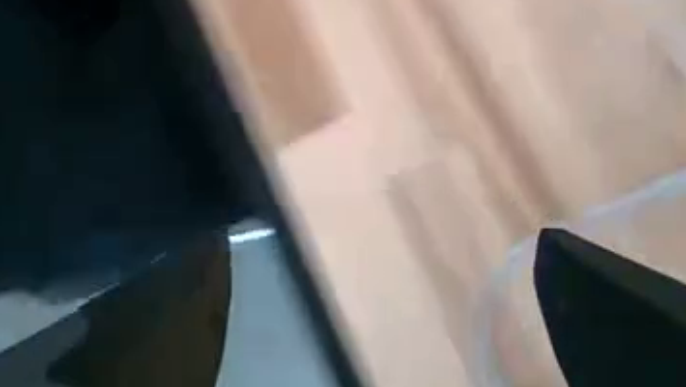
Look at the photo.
far object pixel (159, 364) vs pixel (559, 20): Pixel (559, 20)
Distance (pixel (370, 225), pixel (410, 252)): 2.4 centimeters
pixel (410, 252) camera depth: 29.7 centimeters
3D dist pixel (159, 364) to pixel (242, 26): 27.7 centimeters
pixel (370, 225) z distance from camera: 30.5 centimeters
